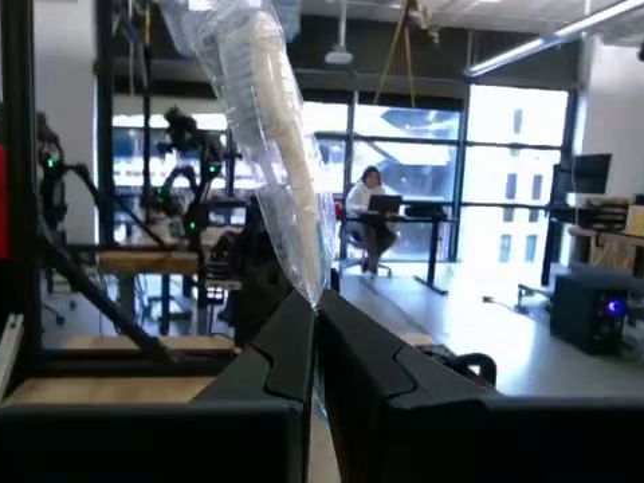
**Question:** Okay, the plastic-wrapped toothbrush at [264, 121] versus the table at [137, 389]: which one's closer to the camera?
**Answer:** The plastic-wrapped toothbrush.

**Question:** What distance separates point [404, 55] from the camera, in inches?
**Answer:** 177.9 inches.

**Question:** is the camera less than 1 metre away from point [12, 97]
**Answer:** Yes.

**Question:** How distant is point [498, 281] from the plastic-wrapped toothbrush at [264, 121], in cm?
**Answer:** 471.1 centimetres.

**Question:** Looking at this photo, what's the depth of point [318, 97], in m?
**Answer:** 4.495 metres.

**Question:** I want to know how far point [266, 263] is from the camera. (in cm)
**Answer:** 57.3 centimetres.

